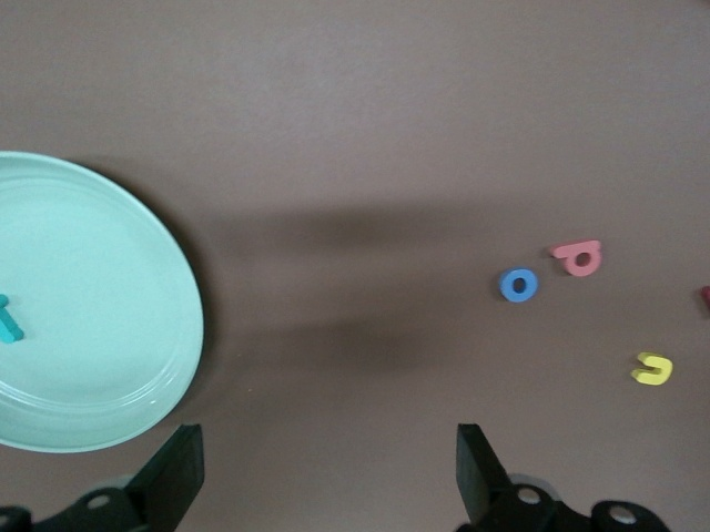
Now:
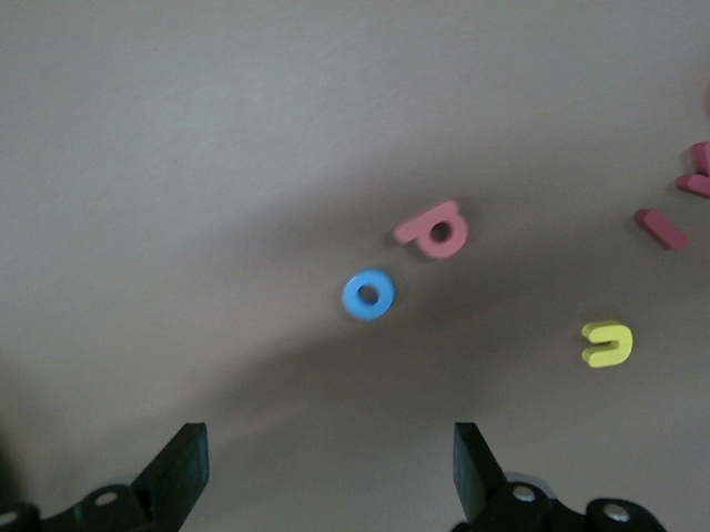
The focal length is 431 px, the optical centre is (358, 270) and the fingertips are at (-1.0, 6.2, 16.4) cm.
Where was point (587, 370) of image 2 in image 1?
[633, 383]
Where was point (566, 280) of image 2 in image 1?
[642, 318]
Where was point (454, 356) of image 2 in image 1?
[554, 346]
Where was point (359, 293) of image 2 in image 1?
[514, 282]
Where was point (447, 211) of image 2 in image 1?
[592, 246]
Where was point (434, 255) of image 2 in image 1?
[572, 273]
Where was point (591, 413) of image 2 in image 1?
[623, 415]
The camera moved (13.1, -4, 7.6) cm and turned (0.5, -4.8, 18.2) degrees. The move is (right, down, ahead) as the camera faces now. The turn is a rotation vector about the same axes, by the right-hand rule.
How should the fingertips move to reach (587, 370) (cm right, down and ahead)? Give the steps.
In image 1: (633, 383)
Lens distortion: small
With the camera's turn undone = (633, 383) rotated by (-0.5, 4.8, -18.2) degrees = (711, 291)
Shift in x = 711 - 587 = 124 px
Pixels from centre = 711 - 358 = 353 px
Depth = (focal length * move right - pixels from centre * move ahead) / shift = (431 * 13.1 - 353 * 7.6) / 124 = (5646.1 - 2682.8) / 124 = 2963.3 / 124 = 23.9 cm
Right of the camera ≈ 12.8 cm
Down from the camera ≈ 5.6 cm
From the fingertips = (right, down, depth) - fingertips = (12.8, 5.6, 23.9) - (-1.0, 6.2, 16.4) = (13.8, -0.6, 7.5) cm
Between the fingers? no
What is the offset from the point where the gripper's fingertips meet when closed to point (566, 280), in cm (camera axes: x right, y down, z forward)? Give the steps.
In image 1: (642, 318)
Lens distortion: small
With the camera's turn undone = (642, 318) rotated by (-0.5, 4.8, -18.2) degrees = (698, 222)
Shift in x = 698 - 566 = 132 px
Pixels from centre = 698 - 358 = 340 px
Depth = (focal length * move right - pixels from centre * move ahead) / shift = (431 * 13.1 - 340 * 7.6) / 132 = (5646.1 - 2584) / 132 = 3062.1 / 132 = 23.2 cm
Right of the camera = (x - centre x) * depth / focal length = (566 - 358) * 23.2 / 431 = 11.2 cm
Down from the camera = (y - centre y) * depth / focal length = (280 - 270) * 23.2 / 431 = 0.5 cm
From the fingertips = (right, down, depth) - fingertips = (11.2, 0.5, 23.2) - (-1.0, 6.2, 16.4) = (12.2, -5.7, 6.8) cm
Between the fingers? no
